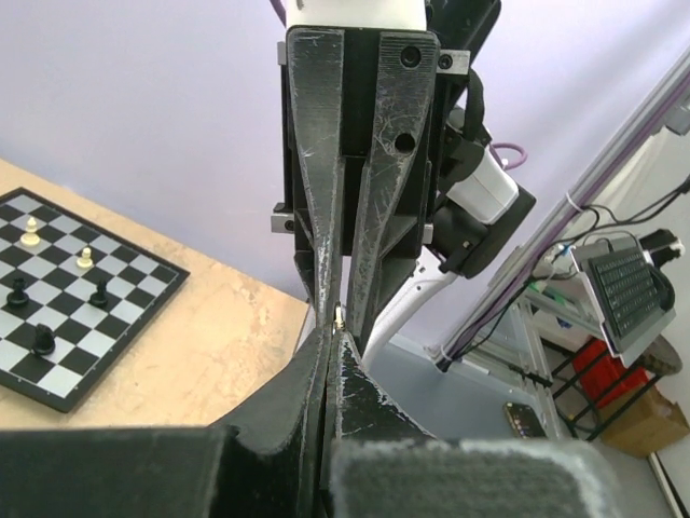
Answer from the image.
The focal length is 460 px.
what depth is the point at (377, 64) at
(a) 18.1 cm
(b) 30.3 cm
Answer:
a
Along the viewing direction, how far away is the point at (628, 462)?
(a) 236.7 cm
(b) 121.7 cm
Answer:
a
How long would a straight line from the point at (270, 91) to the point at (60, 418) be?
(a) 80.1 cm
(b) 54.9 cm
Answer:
b
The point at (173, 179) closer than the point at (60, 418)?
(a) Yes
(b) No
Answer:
b
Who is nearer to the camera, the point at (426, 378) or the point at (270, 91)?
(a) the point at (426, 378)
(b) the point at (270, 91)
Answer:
b
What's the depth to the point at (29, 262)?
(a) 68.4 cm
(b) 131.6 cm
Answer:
a
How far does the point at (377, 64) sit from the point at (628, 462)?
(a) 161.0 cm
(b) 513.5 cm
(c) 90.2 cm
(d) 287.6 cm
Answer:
d
